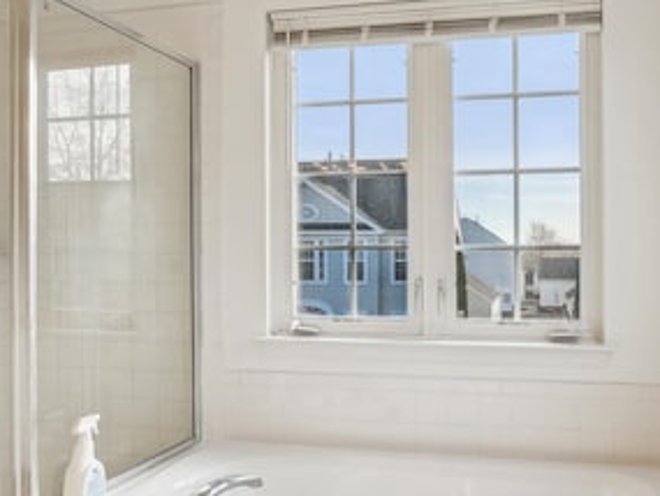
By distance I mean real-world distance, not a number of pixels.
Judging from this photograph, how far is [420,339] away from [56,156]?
48.6 inches

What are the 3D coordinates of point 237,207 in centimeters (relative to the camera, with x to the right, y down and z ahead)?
(-32, -14, 247)

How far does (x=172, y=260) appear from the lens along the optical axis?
2397 mm

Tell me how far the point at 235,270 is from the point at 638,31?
5.07 ft

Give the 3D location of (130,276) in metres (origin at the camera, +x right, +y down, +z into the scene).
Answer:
(-0.61, 0.09, 2.22)

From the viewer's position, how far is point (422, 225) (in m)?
2.35

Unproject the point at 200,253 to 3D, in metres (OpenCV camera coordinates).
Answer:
(-0.45, 0.02, 2.50)

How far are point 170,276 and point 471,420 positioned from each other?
111cm

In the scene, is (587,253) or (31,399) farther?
(587,253)

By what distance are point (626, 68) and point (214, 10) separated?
4.67 ft

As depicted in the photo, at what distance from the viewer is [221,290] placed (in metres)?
2.48

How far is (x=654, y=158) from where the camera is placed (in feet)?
6.77

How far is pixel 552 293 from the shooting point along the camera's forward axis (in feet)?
7.39

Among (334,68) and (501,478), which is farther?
(334,68)

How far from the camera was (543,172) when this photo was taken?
88.8 inches

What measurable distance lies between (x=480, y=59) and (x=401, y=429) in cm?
128

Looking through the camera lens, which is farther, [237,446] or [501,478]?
[237,446]

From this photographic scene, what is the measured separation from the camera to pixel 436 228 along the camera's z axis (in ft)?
7.70

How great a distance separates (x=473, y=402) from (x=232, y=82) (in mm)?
1378

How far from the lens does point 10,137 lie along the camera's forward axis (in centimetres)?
181

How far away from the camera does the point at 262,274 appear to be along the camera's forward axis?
2.44 metres
